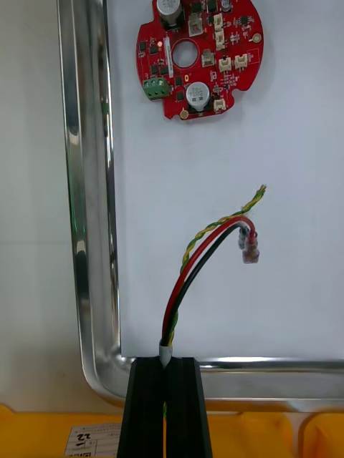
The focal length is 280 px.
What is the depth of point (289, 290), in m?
0.230
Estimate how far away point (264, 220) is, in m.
0.223
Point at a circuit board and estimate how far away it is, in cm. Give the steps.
Position in the image: (201, 54)
Edge pixels: (136, 60), (261, 60)
Span in pixels = 261 - 136 = 125 px
Actual span: about 9.0 cm
Distance from the camera = focal length * actual span / span in pixels = 280 * 9.0 / 125 = 20.2 cm
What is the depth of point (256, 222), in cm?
22.3
